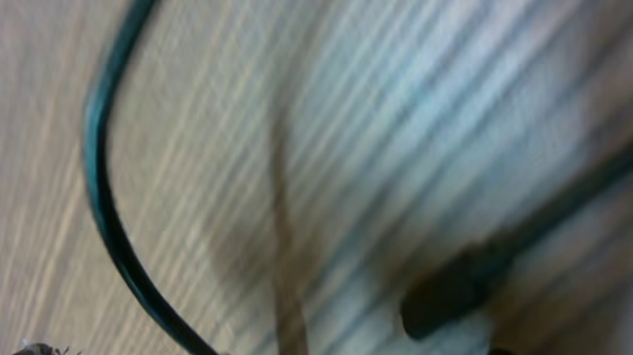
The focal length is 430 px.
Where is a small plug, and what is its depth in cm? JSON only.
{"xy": [450, 293], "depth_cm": 10.2}
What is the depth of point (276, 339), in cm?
13.3
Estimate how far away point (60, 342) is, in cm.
19.7
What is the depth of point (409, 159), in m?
0.100
